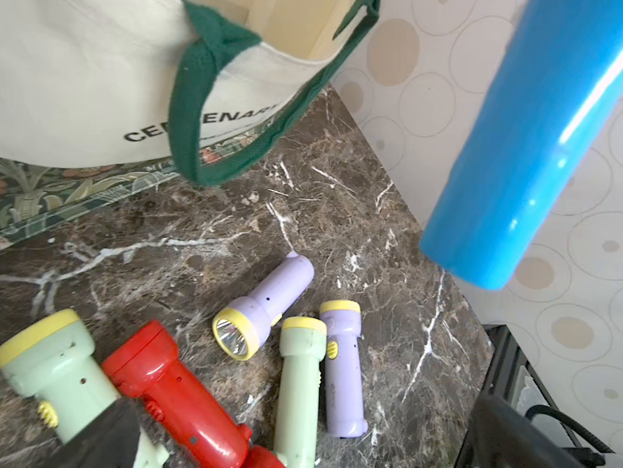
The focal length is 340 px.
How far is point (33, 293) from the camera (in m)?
0.242
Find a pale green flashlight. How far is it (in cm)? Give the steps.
Position in the image: (304, 331)
Opposite edges: (278, 396), (318, 398)
Span in the image = √((318 − 278)² + (398 − 396)²) = 40 px
True span ≈ 3.6 cm
Depth = focal length × true span ÷ span in the image = 340 × 3.6 ÷ 40 = 30.6 cm
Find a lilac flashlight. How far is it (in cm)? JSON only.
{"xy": [340, 315], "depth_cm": 35.3}
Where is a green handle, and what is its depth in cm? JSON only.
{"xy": [224, 40], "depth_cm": 13.4}
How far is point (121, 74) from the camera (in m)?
0.152
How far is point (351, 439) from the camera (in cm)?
34.6
